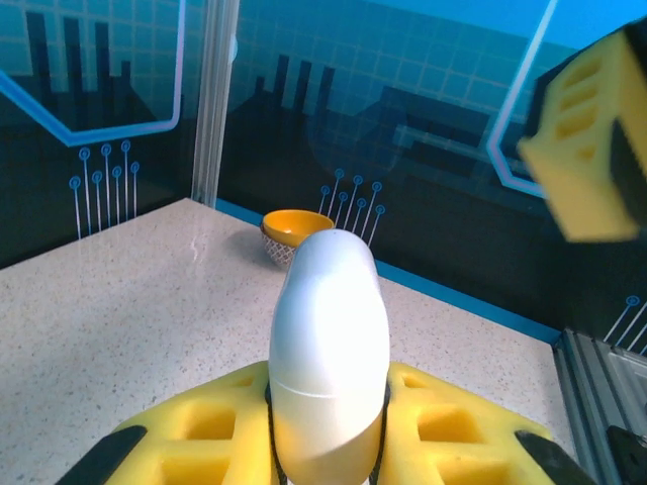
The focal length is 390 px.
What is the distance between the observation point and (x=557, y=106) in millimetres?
114

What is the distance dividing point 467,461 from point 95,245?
63.7 centimetres

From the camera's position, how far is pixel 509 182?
2.040 ft

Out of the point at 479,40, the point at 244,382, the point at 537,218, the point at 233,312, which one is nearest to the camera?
the point at 244,382

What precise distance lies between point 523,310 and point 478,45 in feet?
1.44

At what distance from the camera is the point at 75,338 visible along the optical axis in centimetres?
42.1

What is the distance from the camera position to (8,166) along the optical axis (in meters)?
0.46

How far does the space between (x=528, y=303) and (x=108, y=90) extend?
74.3cm

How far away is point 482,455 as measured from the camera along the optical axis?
0.182ft

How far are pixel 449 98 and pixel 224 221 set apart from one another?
1.452ft

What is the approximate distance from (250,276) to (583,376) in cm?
50.8

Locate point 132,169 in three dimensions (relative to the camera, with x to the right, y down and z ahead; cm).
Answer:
(-31.4, -12.0, 64.4)

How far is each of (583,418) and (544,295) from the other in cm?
22.0

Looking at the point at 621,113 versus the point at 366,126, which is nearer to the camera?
the point at 621,113

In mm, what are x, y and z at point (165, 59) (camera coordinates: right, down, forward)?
(-254, -293, 626)

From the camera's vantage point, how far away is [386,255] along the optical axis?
2.442 ft

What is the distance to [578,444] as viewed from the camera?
0.45 meters

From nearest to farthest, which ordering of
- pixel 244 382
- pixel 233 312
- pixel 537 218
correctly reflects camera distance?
pixel 244 382 < pixel 233 312 < pixel 537 218

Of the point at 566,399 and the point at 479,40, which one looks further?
the point at 479,40

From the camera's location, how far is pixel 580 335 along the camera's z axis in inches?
25.83

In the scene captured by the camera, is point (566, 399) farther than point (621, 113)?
Yes

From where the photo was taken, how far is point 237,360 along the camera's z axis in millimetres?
447

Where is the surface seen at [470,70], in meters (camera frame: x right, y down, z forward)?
(0.221, -0.258, 0.588)
